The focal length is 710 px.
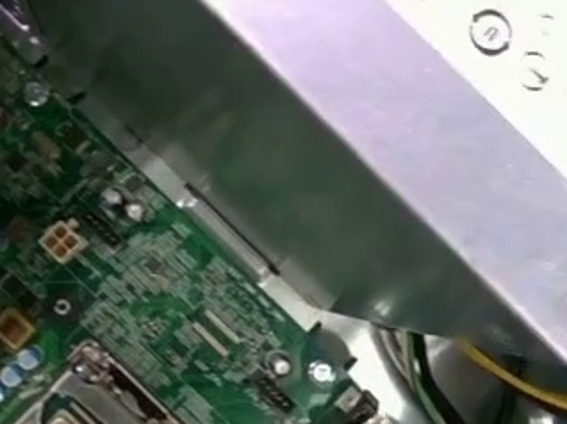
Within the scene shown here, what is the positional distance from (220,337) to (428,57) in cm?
15.2

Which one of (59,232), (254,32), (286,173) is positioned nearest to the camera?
(254,32)

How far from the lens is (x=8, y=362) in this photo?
21.8 cm

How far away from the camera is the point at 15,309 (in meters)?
0.214

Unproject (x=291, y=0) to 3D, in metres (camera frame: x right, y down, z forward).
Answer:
(0.001, -0.029, 0.099)

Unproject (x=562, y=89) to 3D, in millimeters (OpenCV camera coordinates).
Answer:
(40, -17, 105)

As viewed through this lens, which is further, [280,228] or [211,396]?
[211,396]

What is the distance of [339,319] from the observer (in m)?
0.253

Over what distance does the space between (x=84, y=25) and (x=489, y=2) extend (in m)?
0.098

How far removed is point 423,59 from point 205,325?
0.496ft

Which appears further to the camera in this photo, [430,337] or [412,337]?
[430,337]

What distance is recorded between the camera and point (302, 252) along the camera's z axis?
185 mm

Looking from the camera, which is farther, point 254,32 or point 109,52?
point 109,52

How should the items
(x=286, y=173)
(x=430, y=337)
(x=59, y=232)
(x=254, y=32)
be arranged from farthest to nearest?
(x=430, y=337) → (x=59, y=232) → (x=286, y=173) → (x=254, y=32)

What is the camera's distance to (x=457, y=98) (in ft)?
0.335

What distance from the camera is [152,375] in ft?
0.750

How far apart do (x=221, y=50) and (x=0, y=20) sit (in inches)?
6.40

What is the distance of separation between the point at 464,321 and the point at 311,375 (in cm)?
12.1

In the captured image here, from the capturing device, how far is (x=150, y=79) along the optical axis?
0.516 ft

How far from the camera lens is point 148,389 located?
22.6 cm

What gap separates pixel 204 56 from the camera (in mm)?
115

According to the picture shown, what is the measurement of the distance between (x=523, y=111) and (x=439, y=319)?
0.153ft

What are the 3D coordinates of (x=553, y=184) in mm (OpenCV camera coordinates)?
(38, -4, 104)
